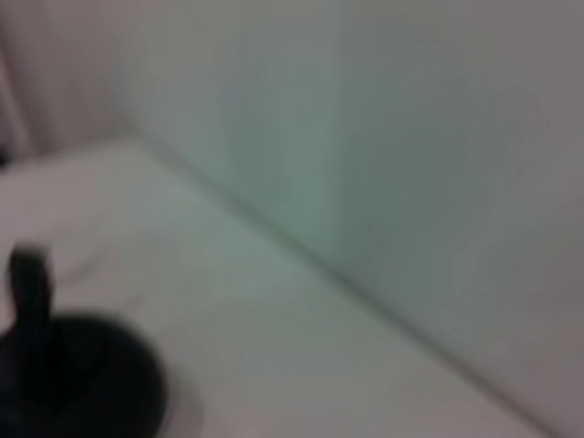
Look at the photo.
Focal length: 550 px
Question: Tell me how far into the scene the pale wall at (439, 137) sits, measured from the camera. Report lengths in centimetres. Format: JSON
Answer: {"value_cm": 35.1}

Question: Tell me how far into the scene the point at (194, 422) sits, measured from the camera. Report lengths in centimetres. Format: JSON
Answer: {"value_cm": 36.7}

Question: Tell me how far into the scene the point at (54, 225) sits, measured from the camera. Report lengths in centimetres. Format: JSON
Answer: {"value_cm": 55.9}

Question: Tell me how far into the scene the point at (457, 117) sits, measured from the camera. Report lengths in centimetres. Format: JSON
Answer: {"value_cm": 33.4}

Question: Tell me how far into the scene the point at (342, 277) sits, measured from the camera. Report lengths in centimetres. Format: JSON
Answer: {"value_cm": 48.2}

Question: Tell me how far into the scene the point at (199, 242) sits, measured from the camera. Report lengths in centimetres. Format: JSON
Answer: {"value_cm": 53.2}

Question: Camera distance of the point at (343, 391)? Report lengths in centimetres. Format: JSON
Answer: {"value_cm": 38.6}

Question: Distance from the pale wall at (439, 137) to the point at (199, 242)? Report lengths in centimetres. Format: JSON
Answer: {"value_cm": 26.9}

